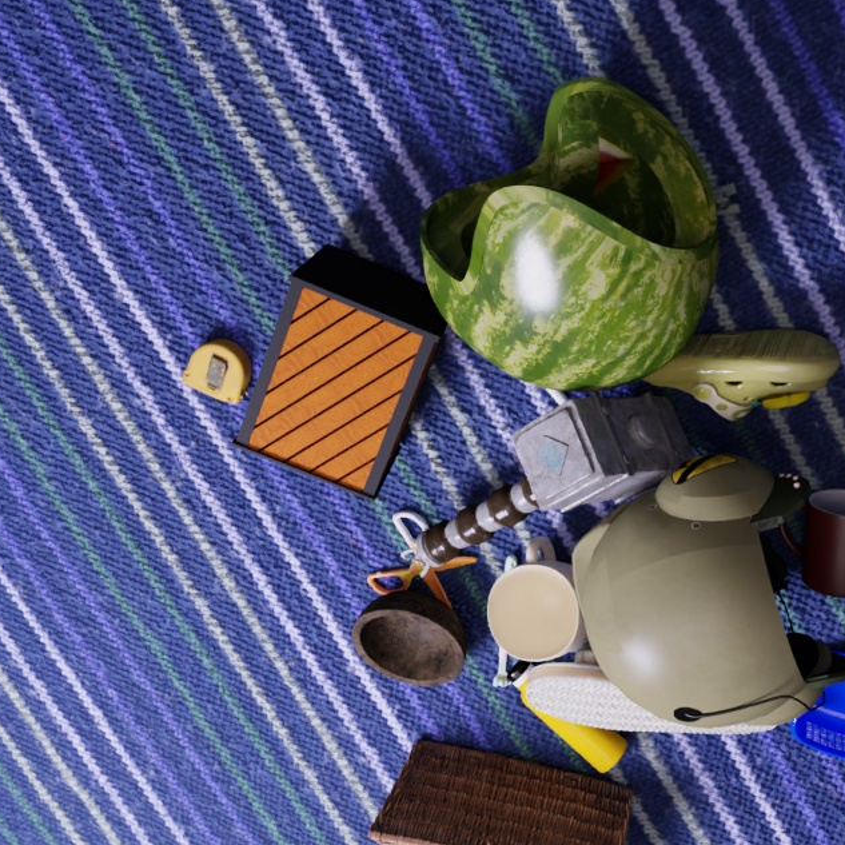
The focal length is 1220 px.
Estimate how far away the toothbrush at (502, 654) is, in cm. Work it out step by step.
Edge pixels: (506, 557), (498, 688)
Physical span across the view: about 13.8 cm
Apparent span = sqrt((506 - 498)^2 + (688 - 557)^2) = 131 px
Distance from the camera = focal length * physical span / apparent span = 1220 * 13.8 / 131 = 128.5 cm
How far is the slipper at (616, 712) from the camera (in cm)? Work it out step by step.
Edge pixels: (514, 682), (776, 726)
Physical span across the view: about 26.9 cm
Apparent span = sqrt((776 - 514)^2 + (726 - 682)^2) = 266 px
Distance from the camera = focal length * physical span / apparent span = 1220 * 26.9 / 266 = 123.4 cm
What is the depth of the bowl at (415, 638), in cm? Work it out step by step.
Edge pixels: (352, 637), (465, 637)
Physical span across the view: about 11.8 cm
Apparent span = 465 - 352 = 113 px
Distance from the camera = focal length * physical span / apparent span = 1220 * 11.8 / 113 = 127.4 cm
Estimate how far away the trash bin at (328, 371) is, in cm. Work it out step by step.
Edge pixels: (384, 265), (301, 470)
Physical span across the view: about 20.9 cm
Apparent span = sqrt((384 - 301)^2 + (470 - 265)^2) = 221 px
Distance from the camera = focal length * physical span / apparent span = 1220 * 20.9 / 221 = 115.4 cm
